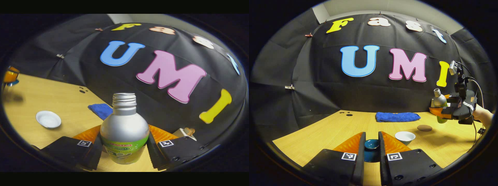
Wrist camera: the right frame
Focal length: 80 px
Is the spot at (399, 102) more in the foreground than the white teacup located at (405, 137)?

no

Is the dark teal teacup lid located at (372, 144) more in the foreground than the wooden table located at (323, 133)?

yes

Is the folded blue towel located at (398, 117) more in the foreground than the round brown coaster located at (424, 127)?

no

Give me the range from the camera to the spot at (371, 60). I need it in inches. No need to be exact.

about 25 inches

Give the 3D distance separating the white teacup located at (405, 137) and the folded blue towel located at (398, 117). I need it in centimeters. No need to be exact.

about 31 centimeters

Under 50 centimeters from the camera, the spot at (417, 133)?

yes

